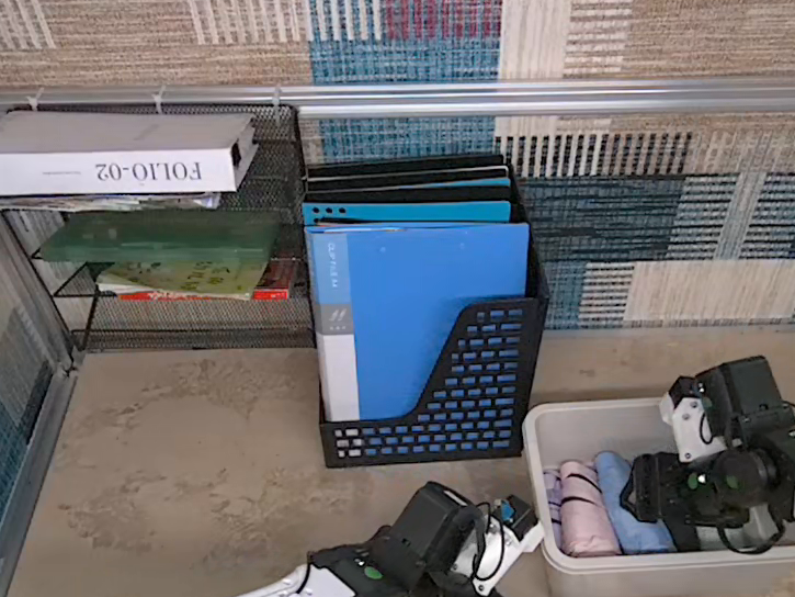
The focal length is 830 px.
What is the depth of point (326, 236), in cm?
90.6
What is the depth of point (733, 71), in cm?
96.1
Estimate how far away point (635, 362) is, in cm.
121.3
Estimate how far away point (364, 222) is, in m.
0.931
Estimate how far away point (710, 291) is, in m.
1.229
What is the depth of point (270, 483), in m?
1.072
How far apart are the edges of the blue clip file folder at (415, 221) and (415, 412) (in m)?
0.226
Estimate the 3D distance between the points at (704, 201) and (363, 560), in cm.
72.4
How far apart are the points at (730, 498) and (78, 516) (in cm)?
77.4
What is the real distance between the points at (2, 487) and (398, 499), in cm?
53.2
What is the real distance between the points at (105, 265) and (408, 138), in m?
0.405
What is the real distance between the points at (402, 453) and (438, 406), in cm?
9.9
